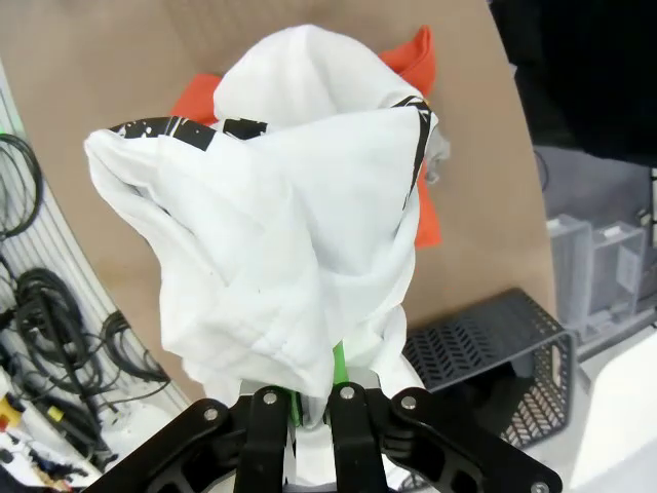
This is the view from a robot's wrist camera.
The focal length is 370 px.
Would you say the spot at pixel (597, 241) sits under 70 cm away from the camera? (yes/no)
No

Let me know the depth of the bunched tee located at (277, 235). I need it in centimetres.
9.7 cm

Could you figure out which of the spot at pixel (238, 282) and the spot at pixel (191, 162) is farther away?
The spot at pixel (191, 162)

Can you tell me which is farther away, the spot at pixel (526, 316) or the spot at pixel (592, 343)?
The spot at pixel (592, 343)

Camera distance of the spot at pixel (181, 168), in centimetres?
12.2 cm

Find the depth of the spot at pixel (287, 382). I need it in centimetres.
10.3 cm

